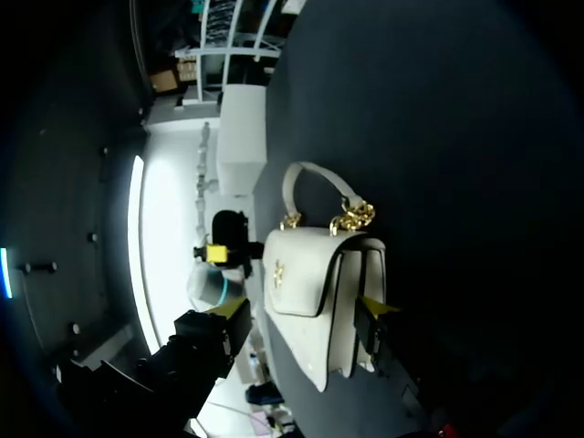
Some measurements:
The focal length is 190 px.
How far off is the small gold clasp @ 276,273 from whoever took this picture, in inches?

8

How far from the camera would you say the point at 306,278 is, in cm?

14

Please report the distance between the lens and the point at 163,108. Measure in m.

2.39

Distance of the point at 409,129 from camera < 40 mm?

No

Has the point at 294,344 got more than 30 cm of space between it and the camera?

No

